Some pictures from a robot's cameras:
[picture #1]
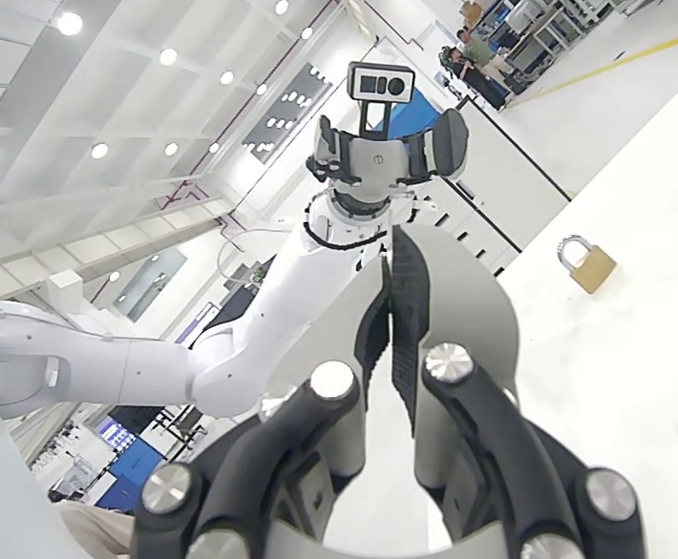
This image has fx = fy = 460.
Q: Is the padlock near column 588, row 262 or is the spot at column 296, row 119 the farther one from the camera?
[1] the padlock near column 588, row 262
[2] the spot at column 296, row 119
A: [2]
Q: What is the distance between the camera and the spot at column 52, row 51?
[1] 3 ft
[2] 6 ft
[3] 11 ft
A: [3]
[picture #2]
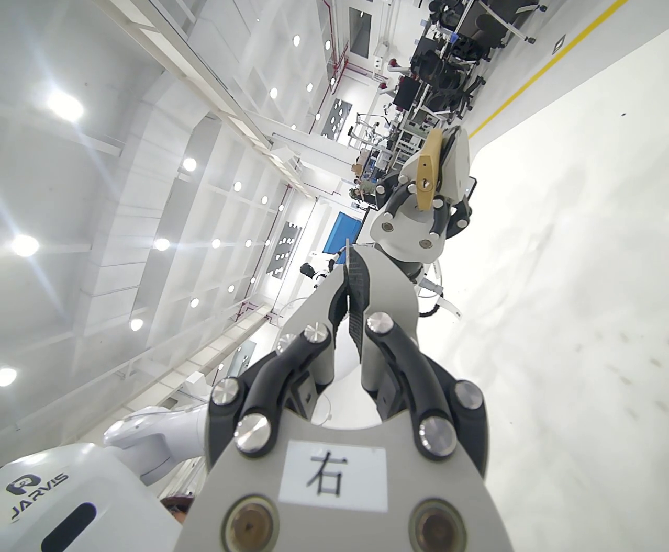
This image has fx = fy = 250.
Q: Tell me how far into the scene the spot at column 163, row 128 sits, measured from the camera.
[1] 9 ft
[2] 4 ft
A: [1]
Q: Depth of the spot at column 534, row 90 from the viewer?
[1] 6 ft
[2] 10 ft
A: [1]
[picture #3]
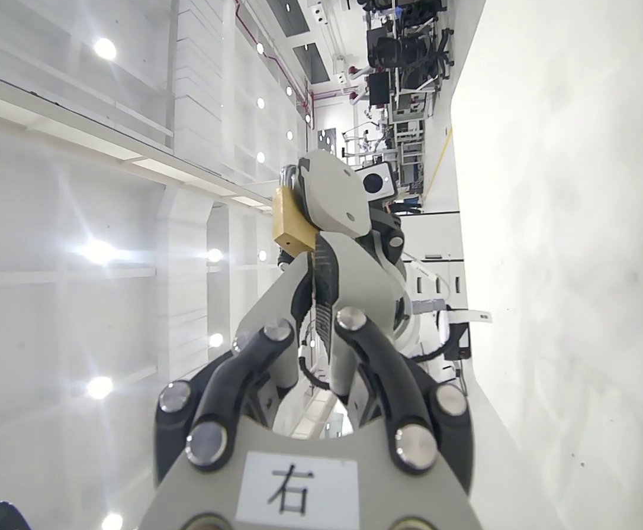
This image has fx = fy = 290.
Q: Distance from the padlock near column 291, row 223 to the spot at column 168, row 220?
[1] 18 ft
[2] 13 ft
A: [2]
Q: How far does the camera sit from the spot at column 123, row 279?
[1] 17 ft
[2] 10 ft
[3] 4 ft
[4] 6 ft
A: [2]
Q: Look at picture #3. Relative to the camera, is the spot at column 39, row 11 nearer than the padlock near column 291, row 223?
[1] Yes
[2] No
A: [2]
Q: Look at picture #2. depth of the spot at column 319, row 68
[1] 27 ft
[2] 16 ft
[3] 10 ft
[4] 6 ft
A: [2]
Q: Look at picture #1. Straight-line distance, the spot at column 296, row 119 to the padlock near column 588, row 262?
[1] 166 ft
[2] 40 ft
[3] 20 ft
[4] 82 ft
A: [3]
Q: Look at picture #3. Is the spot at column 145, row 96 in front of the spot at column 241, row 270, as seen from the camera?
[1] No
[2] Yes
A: [2]
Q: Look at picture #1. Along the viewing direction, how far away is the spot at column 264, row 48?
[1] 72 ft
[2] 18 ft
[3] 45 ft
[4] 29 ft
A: [2]
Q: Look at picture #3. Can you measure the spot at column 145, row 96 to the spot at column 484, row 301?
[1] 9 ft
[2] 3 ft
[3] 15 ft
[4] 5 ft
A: [3]
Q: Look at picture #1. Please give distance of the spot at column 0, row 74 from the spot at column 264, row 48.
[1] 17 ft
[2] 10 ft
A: [2]
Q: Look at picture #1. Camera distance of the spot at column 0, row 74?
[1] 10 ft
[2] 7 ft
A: [1]
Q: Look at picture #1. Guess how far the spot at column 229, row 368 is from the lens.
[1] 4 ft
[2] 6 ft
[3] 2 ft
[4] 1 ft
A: [3]
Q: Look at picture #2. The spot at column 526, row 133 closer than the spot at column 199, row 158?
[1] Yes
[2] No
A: [1]
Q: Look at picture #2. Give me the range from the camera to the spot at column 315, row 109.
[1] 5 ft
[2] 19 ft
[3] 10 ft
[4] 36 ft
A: [2]
